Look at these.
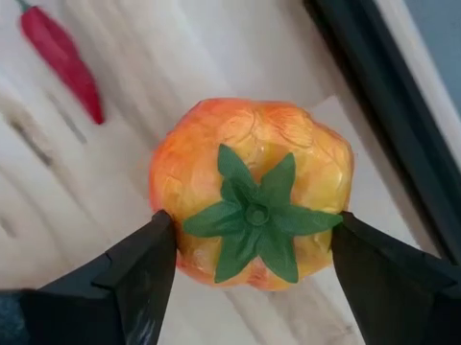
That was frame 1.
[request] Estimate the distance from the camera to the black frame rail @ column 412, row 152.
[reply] about 6.2 inches
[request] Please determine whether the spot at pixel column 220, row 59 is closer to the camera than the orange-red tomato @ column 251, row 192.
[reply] no
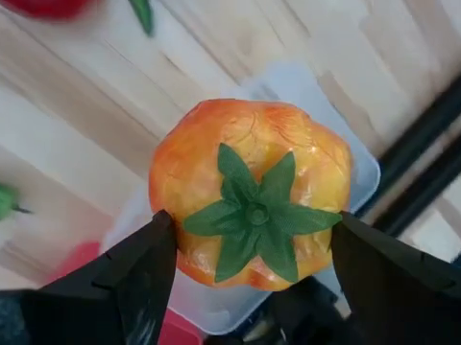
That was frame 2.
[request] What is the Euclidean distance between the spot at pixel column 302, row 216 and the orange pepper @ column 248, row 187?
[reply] about 0.8 inches
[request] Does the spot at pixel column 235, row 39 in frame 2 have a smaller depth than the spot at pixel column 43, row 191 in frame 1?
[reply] no
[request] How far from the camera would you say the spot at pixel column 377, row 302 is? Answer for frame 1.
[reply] about 3.1 inches
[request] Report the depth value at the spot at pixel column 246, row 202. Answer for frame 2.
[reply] about 3.9 inches
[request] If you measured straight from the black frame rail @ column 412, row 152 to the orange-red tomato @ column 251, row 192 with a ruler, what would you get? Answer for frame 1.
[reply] about 4.1 inches
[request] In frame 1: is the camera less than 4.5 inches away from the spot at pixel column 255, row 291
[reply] no
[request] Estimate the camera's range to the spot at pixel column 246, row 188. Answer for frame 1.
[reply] about 3.8 inches
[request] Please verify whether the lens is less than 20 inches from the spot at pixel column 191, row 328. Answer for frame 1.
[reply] yes
